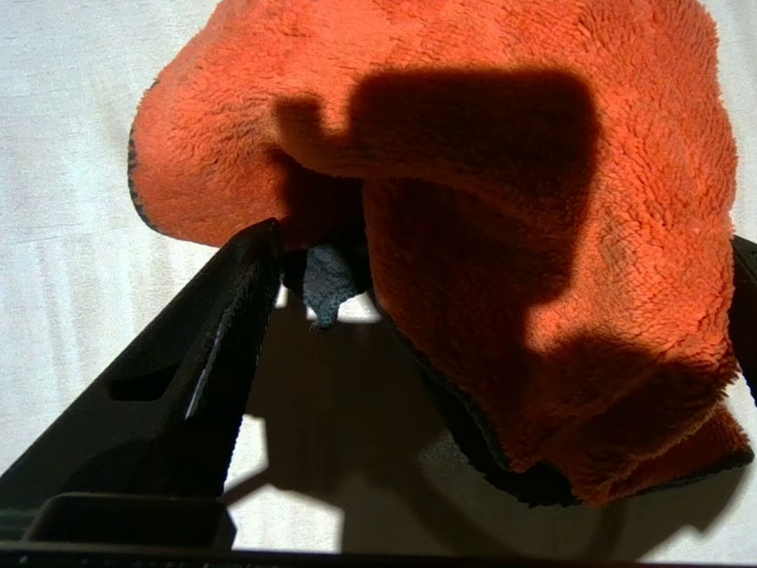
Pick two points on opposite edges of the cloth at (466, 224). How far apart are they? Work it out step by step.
Real size ≈ 12.5 cm
Endpoints: (150, 224), (730, 224)
Size in pixels = 730 - 150 = 580 px
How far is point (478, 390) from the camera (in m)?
0.126
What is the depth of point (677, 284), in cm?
10.2
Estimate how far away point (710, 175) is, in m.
0.102
